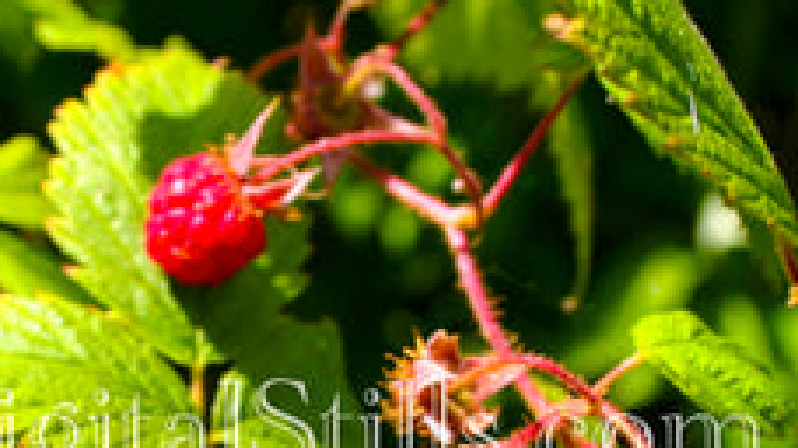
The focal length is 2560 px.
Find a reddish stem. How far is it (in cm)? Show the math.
Pixel: (526, 152)
Edge pixels: (484, 215), (579, 78)
Size in the image = √((579 − 484)² + (215 − 78)²) = 167 px
Physical size ≈ 1.8 cm
Distance from the camera = focal length × physical size / size in the image = 2560 × 1.8 / 167 = 27.6 cm
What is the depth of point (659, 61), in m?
0.24
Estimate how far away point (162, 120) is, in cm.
29.3
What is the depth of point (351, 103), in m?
0.29
